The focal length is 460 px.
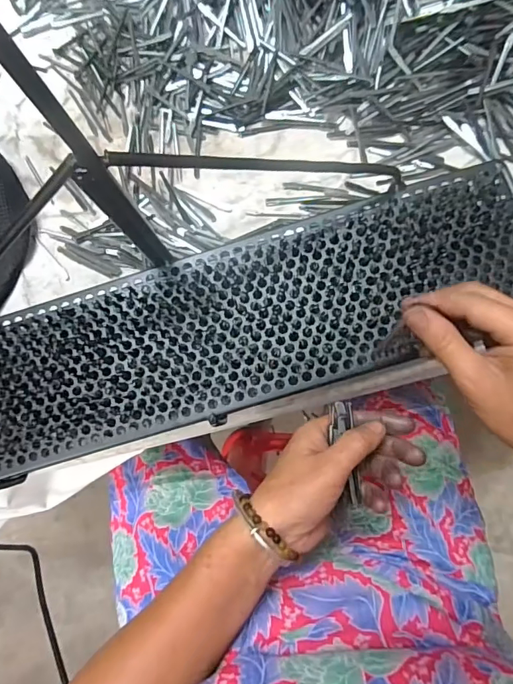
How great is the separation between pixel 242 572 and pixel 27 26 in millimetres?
633

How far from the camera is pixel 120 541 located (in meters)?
0.486

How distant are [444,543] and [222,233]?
37.9cm

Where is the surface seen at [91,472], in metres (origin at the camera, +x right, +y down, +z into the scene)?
(-0.194, 0.152, 0.527)

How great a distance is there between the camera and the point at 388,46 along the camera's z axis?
0.465 metres

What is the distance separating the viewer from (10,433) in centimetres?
38.6

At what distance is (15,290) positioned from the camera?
1.556ft

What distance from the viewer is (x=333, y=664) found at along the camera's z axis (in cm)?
28.5

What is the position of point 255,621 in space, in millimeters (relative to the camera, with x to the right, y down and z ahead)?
(-2, 205, 340)

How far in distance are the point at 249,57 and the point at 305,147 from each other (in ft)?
0.401

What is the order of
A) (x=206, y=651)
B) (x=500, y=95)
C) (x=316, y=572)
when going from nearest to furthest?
(x=206, y=651), (x=316, y=572), (x=500, y=95)

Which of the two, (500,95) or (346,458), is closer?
(346,458)

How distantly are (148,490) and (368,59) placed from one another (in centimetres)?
51.0

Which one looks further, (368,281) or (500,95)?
(500,95)

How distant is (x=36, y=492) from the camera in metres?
0.502

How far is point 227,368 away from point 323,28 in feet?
1.248

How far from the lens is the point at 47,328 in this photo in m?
0.400

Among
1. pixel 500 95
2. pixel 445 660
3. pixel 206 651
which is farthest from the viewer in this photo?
pixel 500 95

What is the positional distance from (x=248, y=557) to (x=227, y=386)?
13.3 cm

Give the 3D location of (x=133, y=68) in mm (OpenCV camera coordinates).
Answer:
(-141, -310, 504)

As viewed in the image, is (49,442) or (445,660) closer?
(445,660)

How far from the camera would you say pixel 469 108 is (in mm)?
464

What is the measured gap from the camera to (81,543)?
3.472 feet
